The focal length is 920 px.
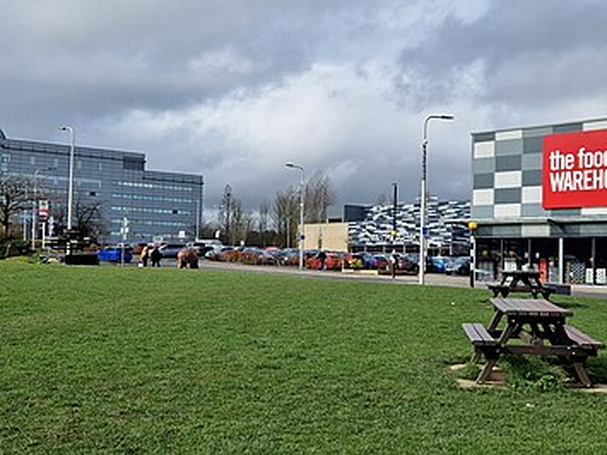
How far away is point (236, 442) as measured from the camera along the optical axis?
6.00 metres

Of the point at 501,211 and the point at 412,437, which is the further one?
the point at 501,211

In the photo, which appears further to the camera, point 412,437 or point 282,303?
point 282,303

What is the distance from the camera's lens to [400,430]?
6.40m

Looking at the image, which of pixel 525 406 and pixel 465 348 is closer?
pixel 525 406

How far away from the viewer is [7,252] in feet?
146

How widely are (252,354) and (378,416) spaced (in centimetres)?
298

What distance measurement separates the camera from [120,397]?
731 centimetres

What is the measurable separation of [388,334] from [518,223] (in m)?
32.6

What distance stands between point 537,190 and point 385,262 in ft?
37.9

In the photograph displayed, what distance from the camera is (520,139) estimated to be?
44372 millimetres

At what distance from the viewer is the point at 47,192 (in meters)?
77.0

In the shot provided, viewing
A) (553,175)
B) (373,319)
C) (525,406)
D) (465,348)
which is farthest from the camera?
(553,175)

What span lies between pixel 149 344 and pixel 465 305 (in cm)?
847

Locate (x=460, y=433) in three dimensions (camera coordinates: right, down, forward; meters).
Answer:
(1.09, 1.43, 6.31)

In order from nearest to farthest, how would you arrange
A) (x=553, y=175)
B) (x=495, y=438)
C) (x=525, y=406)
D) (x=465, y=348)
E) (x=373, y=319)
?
(x=495, y=438)
(x=525, y=406)
(x=465, y=348)
(x=373, y=319)
(x=553, y=175)

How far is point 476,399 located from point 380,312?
23.1 ft

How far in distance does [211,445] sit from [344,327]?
6322mm

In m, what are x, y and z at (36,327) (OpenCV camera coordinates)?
(-3.31, 1.25, 11.65)

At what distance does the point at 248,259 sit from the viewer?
66833 mm

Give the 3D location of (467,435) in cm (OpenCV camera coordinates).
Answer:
(113, 143, 626)

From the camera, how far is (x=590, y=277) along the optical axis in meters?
41.5

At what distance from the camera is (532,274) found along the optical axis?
19.2 metres
